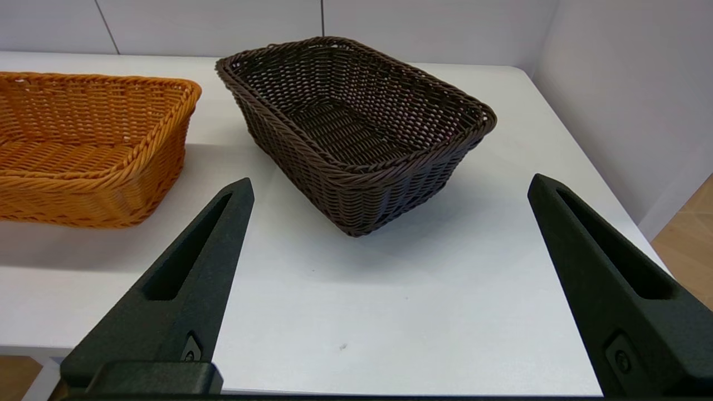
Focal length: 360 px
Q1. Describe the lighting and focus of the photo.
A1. Evenly lit with soft shadows, mostly sharp

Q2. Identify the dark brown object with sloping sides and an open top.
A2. It is an empty woven basket.

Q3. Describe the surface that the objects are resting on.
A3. They are resting on a smooth white tabletop.

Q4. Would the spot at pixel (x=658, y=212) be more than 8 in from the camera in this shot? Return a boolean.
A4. True

